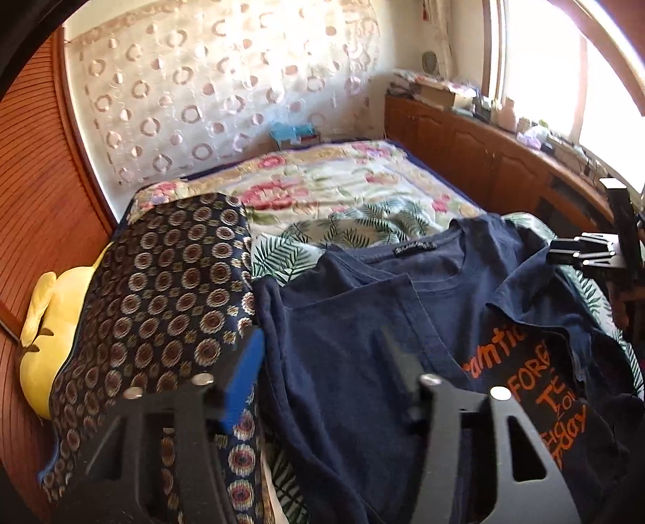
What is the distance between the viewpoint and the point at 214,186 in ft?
3.31

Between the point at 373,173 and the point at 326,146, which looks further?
the point at 326,146

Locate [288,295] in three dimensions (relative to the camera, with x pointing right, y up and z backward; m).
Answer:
(-0.027, -0.023, -0.240)

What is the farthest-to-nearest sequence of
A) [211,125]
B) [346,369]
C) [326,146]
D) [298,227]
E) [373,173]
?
[211,125] → [326,146] → [373,173] → [298,227] → [346,369]

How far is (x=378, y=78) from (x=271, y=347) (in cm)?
221.0

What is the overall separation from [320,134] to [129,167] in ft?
5.03

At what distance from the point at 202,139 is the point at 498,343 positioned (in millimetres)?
1941

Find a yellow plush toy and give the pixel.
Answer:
(44, 329)

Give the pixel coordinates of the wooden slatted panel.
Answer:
(44, 168)

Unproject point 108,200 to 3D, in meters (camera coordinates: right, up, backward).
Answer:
(-1.694, 0.572, -1.434)

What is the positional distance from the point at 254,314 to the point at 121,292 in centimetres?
11.0

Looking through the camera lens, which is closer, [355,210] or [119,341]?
[119,341]

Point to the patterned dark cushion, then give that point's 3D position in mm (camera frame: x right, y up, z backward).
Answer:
(161,290), at (-106, -13, -147)

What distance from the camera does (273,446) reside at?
15.0 centimetres

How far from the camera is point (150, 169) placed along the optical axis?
1.46 m

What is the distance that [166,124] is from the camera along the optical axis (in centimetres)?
129.3

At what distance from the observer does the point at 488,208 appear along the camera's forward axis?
1.25 m

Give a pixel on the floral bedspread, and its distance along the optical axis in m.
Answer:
[343,181], 0.965 m

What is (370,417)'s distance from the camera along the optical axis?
156mm

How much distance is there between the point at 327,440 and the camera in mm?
143

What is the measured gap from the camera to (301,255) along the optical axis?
0.57m
